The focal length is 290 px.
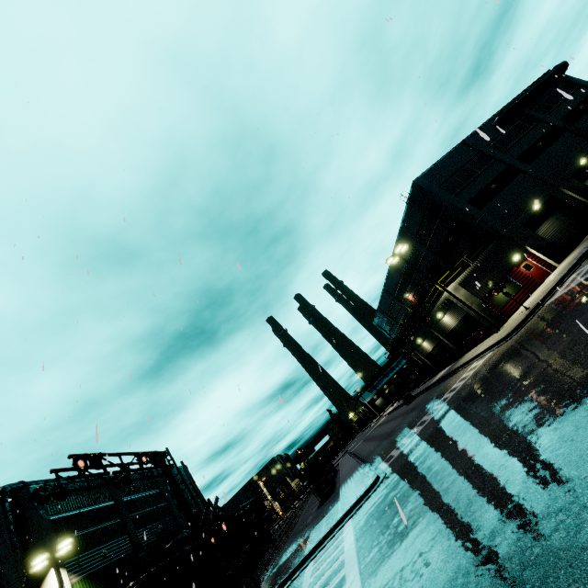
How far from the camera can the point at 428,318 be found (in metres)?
30.8

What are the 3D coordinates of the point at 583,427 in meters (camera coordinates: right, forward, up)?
(5.18, 5.26, -2.39)

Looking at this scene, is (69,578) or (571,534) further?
(69,578)

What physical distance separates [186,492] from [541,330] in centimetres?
4356

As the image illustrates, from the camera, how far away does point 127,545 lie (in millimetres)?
25172

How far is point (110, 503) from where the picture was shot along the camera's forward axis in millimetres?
26859

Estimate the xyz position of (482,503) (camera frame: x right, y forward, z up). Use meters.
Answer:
(3.81, 5.94, -4.24)

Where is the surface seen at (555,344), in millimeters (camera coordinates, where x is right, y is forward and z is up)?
(9099, 10234, -1743)

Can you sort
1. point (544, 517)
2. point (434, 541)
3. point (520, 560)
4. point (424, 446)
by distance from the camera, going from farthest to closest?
point (424, 446), point (434, 541), point (544, 517), point (520, 560)

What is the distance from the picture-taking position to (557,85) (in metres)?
34.8

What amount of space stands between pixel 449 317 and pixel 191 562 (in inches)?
1287

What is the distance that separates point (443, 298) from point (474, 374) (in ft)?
32.2

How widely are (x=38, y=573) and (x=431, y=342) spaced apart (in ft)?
123

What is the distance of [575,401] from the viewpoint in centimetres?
620

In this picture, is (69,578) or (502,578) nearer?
(502,578)

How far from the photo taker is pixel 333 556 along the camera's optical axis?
1148 centimetres

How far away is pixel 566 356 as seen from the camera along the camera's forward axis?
8508mm

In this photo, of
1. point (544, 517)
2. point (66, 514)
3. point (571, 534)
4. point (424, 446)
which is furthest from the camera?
point (66, 514)

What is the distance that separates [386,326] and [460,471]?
57.0 m

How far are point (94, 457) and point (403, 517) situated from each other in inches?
545

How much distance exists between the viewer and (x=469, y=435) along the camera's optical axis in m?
9.89

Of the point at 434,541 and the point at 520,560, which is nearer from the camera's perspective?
the point at 520,560

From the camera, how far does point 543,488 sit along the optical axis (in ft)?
15.9
